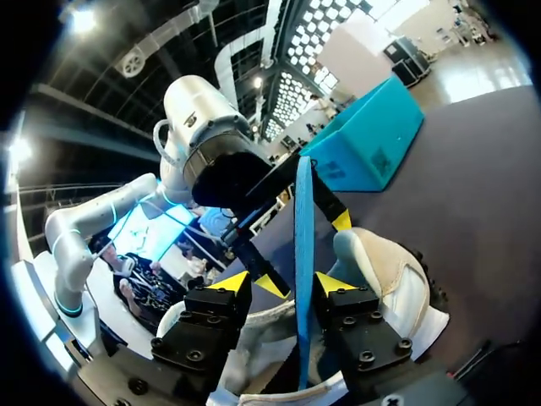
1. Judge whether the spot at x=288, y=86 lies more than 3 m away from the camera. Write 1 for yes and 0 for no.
1
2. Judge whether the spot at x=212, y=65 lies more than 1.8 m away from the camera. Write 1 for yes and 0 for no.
1
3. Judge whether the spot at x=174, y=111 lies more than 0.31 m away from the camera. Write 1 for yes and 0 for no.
0
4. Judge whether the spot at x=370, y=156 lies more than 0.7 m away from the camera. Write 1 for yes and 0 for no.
0
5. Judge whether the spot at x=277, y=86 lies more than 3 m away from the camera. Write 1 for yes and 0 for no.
1
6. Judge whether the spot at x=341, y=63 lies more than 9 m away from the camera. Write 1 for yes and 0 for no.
0
